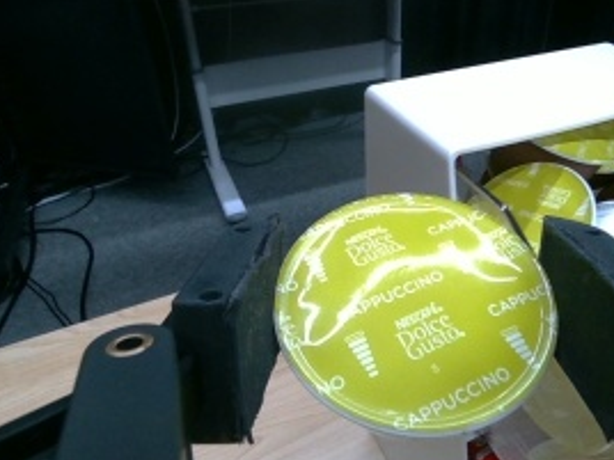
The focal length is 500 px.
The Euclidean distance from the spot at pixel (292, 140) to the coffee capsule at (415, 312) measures 80.7 inches.
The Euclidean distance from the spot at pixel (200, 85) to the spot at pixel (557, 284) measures 67.0 inches.
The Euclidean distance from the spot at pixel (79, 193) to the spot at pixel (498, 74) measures 73.3 inches.
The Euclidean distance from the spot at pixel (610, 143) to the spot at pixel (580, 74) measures 1.4 inches.
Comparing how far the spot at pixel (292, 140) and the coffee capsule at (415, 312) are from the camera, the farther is the spot at pixel (292, 140).
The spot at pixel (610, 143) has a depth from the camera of 7.3 inches.
